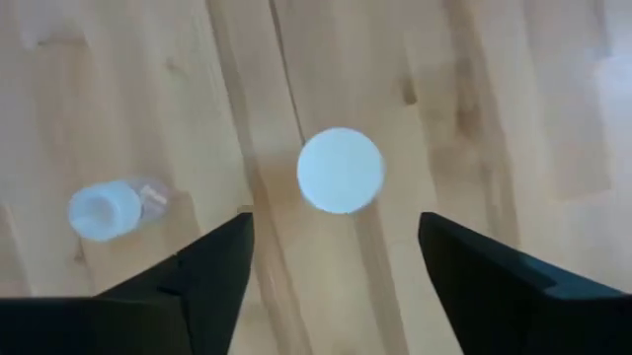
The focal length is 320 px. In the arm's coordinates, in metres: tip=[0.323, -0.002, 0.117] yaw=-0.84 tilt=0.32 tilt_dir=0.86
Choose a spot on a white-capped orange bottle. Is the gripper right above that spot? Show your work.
White-capped orange bottle: pixel (339, 169)
Going straight down, the gripper lands at: (338, 206)
Offset right in the image ≈ 0.000 m
Offset up in the image ≈ 0.020 m
Image right, in the arm's axes = (cos(yaw), sin(yaw)) = (cos(-0.84), sin(-0.84)) = (0.667, -0.745)
Image up, in the arm's axes = (-sin(yaw), cos(yaw)) = (0.745, 0.667)
Move = offset right × image right + offset up × image up = 0.000 × (0.667, -0.745) + 0.020 × (0.745, 0.667) = (0.015, 0.013) m
New position = tip + move = (0.323, -0.002) + (0.015, 0.013) = (0.338, 0.011) m
Distance to move = √(0.015² + 0.013²) = 0.01985 m
Lined up (within 0.02 m)? 0.01985 < 0.02, so yes
